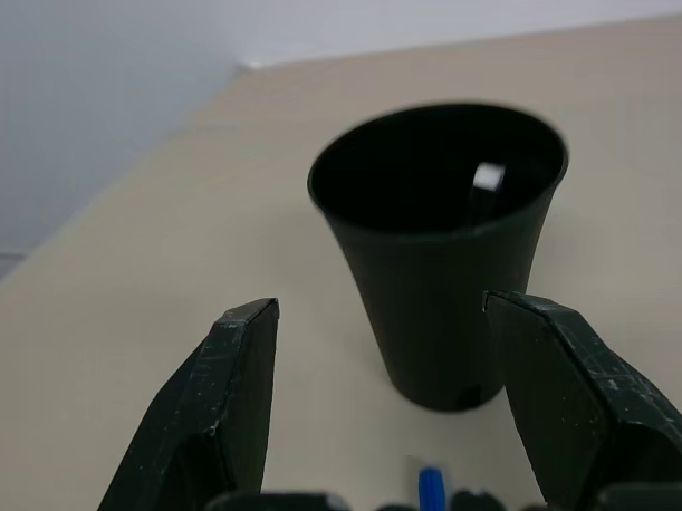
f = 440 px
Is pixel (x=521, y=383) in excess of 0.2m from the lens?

No.

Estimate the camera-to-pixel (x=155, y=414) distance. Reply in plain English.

From where the picture was taken, pixel (x=155, y=414) is about 0.062m away.

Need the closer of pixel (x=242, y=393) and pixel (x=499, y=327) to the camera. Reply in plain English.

For pixel (x=242, y=393) versus pixel (x=499, y=327), closer to the camera is pixel (x=242, y=393).

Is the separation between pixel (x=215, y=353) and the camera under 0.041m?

No.

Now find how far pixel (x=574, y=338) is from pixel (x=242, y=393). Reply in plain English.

Pixel (x=242, y=393) and pixel (x=574, y=338) are 0.055m apart.

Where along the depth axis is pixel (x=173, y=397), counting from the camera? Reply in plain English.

From the viewpoint of this photo, pixel (x=173, y=397) is 0.064m away.

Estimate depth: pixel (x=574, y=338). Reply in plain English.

The range from the camera to pixel (x=574, y=338) is 0.073m.

